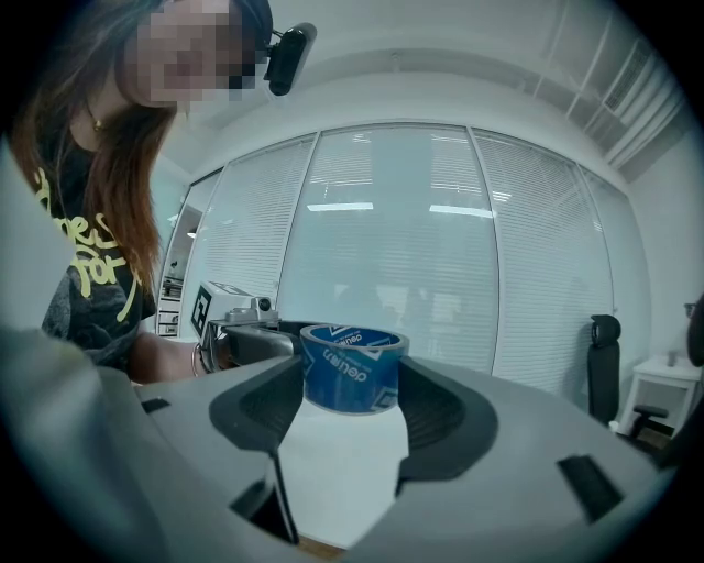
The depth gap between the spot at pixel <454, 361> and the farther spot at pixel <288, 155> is 18.7 inches.
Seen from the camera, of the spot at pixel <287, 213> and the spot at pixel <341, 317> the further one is the spot at pixel <287, 213>.
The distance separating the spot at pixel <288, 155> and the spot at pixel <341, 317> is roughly 49.7 inches.
